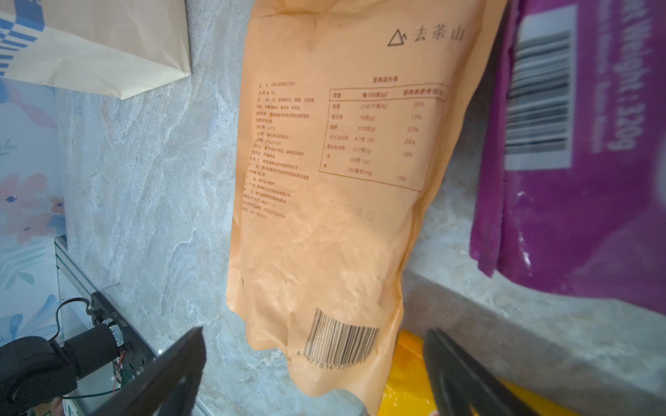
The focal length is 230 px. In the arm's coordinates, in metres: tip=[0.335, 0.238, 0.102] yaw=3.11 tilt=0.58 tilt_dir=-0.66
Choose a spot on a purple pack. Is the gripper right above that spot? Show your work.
Purple pack: at (570, 226)
Where the gripper would land: (355, 294)
Gap right in the picture ~ 0.080 m
Gap up in the picture ~ 0.048 m
Picture right, in the arm's axes = (cos(yaw), sin(yaw)) = (cos(3.11), sin(3.11)) = (-1.000, 0.032)
Picture up, in the arm's axes = (-sin(yaw), cos(yaw)) = (-0.032, -1.000)
Move = gap right * picture right + gap up * picture up = 0.080 * (-1.000, 0.032) + 0.048 * (-0.032, -1.000) = (-0.082, -0.045) m
Goal = tip + move = (0.335, 0.238) + (-0.082, -0.045) = (0.253, 0.193) m
Distance to move = sqrt((-0.082)**2 + (-0.045)**2) = 0.094 m
Lined up (within 0.02 m)? 0.094 >= 0.02, so no
